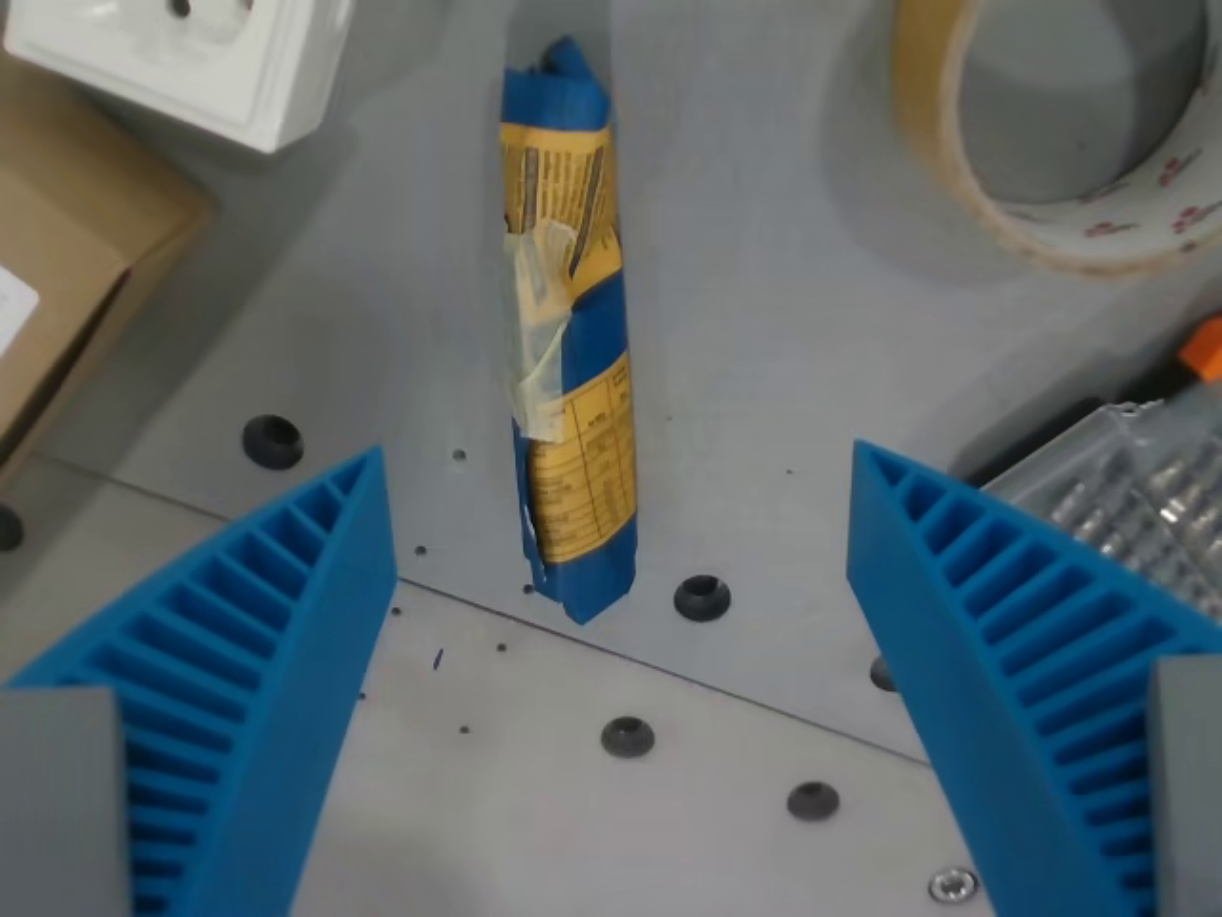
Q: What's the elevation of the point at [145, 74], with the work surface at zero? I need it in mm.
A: 49
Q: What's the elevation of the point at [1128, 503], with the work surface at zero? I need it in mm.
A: 19
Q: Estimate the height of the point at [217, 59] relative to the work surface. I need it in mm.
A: 48
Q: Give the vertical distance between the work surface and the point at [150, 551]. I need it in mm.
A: 0
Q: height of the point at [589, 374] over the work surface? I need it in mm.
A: 29
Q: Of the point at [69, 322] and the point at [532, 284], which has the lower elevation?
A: point at [532, 284]
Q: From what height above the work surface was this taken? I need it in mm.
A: 313
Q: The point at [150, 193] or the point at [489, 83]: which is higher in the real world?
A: point at [150, 193]
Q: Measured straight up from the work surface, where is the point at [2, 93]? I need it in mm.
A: 34
